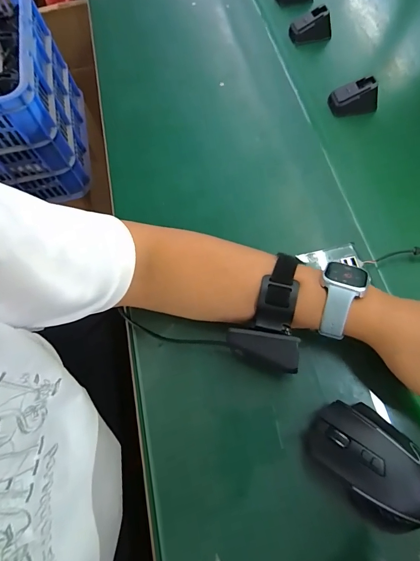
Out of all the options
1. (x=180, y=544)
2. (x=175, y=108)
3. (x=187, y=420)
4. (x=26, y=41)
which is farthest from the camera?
(x=26, y=41)

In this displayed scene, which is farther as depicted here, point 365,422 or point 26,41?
point 26,41

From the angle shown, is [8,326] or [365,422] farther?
[365,422]

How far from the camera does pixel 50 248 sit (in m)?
0.26

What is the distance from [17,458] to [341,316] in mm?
295

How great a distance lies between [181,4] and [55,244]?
58.5 cm

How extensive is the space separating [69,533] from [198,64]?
0.62 m

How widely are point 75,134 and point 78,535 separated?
822 mm

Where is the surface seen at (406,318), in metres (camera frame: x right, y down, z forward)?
(0.174, 0.032, 0.290)

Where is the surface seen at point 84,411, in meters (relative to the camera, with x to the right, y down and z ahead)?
(-0.129, 0.135, 0.389)

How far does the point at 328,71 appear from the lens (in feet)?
1.81

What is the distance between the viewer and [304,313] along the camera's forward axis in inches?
12.58

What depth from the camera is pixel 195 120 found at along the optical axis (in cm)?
50.5

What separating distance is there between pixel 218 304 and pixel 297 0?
606mm

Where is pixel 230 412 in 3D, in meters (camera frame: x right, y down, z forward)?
(0.027, 0.145, 0.400)

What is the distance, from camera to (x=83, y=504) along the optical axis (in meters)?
0.37

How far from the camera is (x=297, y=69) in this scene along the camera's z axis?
55.5 centimetres

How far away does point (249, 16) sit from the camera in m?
0.57

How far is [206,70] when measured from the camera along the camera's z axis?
531 millimetres

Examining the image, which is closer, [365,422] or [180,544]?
[365,422]

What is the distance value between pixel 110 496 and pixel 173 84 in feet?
1.86

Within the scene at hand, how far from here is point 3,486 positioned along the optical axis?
0.30 meters

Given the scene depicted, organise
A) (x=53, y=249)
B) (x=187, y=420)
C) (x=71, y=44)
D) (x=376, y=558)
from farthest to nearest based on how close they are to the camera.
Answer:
(x=71, y=44) → (x=187, y=420) → (x=376, y=558) → (x=53, y=249)
